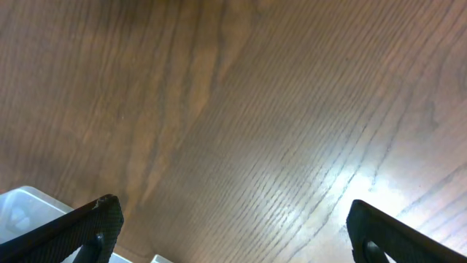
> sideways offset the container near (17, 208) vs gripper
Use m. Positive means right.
-0.239
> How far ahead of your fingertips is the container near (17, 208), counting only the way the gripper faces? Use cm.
12.8
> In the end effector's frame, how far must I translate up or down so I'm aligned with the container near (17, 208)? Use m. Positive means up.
-0.117
